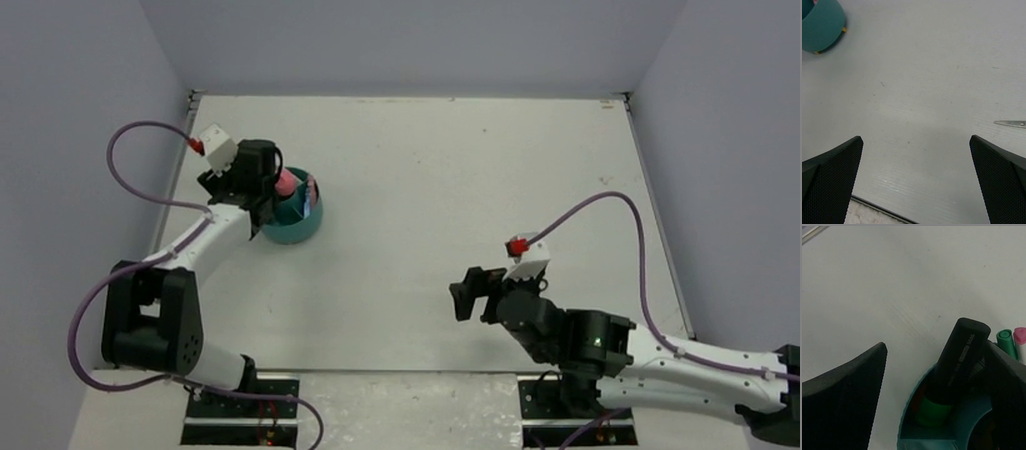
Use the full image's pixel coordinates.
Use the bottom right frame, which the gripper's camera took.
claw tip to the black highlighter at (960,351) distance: 2.3 cm
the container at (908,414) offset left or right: left 2.0 cm
